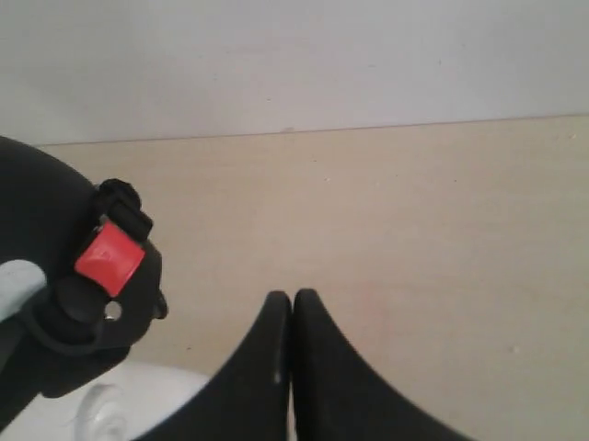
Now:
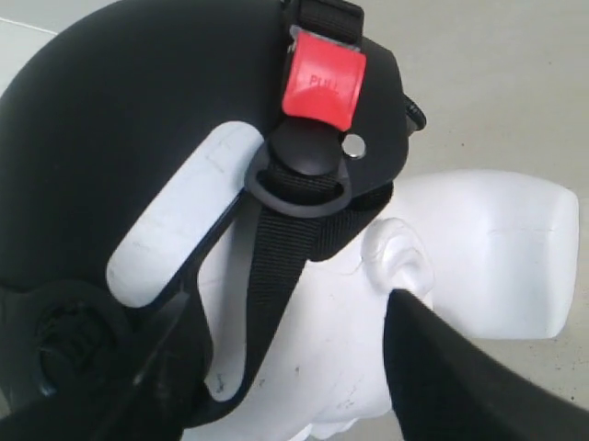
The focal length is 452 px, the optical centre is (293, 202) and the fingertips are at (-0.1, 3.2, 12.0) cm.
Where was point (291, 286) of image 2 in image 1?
[17, 410]
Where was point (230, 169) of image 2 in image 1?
[9, 295]
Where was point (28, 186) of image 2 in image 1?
out of view
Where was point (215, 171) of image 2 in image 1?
out of view
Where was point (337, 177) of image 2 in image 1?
[93, 329]
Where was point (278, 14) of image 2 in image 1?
[89, 202]
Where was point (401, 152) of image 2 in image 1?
[144, 327]
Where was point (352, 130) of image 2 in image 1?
[117, 299]
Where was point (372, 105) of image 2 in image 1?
[136, 287]
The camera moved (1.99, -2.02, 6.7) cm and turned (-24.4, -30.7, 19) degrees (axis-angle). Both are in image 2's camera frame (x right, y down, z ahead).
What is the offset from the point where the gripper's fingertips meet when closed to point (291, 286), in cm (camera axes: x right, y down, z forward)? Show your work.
Match in image 1: (17, 410)
Lens distortion: small
Corrected for the turn = (17, 410) rotated by (24.4, 30.7, -19) degrees = (333, 217)
Disparity in y = 217 - 286 = -69 px
Pixels from centre = 217 - 202 = 15 px
Depth = (focal length * move down - pixels from centre * move ahead) / disparity = (452 * (-2.02) - 15 * 6.7) / (-69) = (-913.04 - 100.5) / (-69) = -1013.54 / (-69) = 14.7 cm
Right of the camera = (x - centre x) * depth / focal length = (291 - 293) * 14.7 / 452 = -0.1 cm
Down from the camera = (y - centre y) * depth / focal length = (286 - 202) * 14.7 / 452 = 2.7 cm
From the fingertips = (right, down, depth) - fingertips = (-0.1, 2.7, 14.7) - (-0.1, 3.2, 12.0) = (0.0, -0.5, 2.7) cm
Would closing now pinch that exact spot? no
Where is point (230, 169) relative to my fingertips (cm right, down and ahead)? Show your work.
Match in image 1: (9, 295)
Lens distortion: small
Corrected for the turn = (9, 295) rotated by (24.4, 30.7, -19) degrees = (290, 136)
Disparity in x = 290 - 230 = 60 px
Pixels from centre = 290 - 293 = -3 px
Depth = (focal length * move right - pixels from centre * move ahead) / disparity = (452 * 1.99 - (-3) * 6.7) / 60 = (899.48 - (-20.1)) / 60 = 919.58 / 60 = 15.3 cm
Right of the camera = (x - centre x) * depth / focal length = (230 - 293) * 15.3 / 452 = -2.1 cm
Down from the camera = (y - centre y) * depth / focal length = (169 - 202) * 15.3 / 452 = -1.1 cm
From the fingertips = (right, down, depth) - fingertips = (-2.1, -1.1, 15.3) - (-0.1, 3.2, 12.0) = (-2.0, -4.3, 3.3) cm
Would closing now pinch that exact spot? no
